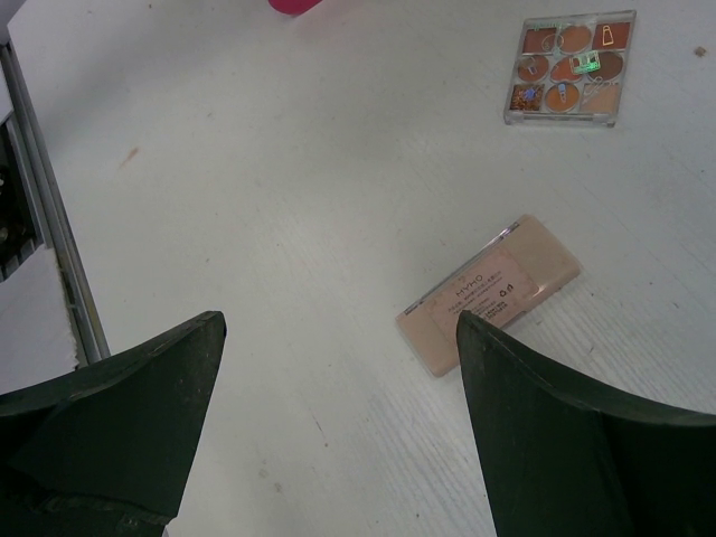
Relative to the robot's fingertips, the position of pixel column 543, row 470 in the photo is lower.
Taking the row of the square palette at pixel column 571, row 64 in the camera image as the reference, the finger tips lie below it.
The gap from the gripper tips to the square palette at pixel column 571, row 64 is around 24.1 centimeters.
